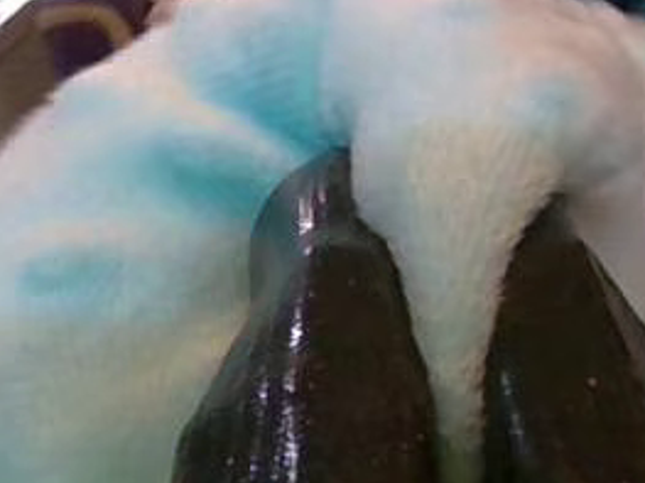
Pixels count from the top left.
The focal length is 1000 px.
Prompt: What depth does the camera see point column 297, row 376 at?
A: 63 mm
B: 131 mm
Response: A

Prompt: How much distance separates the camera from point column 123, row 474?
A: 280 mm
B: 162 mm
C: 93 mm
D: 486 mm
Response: C

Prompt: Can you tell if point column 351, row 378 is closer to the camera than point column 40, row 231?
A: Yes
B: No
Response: A

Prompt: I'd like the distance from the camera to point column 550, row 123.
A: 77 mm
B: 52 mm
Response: A

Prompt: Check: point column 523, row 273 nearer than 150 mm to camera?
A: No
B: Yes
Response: B

